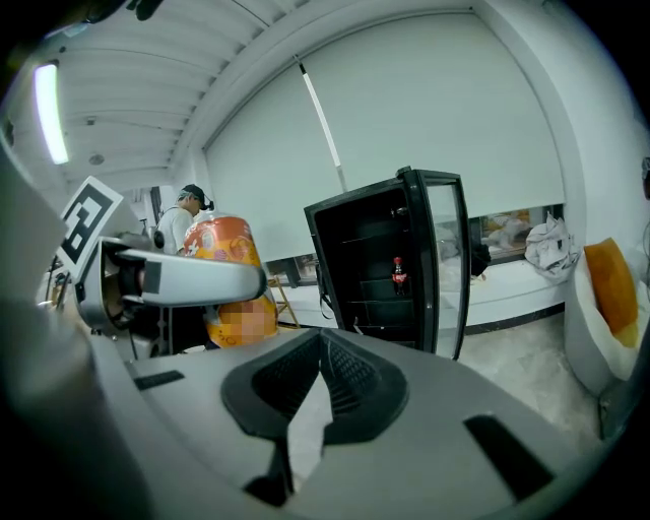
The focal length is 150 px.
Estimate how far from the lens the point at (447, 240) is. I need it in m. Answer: 0.485
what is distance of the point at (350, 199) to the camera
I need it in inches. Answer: 18.6
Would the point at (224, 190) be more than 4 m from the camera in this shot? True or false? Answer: False.
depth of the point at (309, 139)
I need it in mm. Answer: 1026
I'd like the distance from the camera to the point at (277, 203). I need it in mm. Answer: 1333
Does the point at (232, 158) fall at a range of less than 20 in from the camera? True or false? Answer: False.
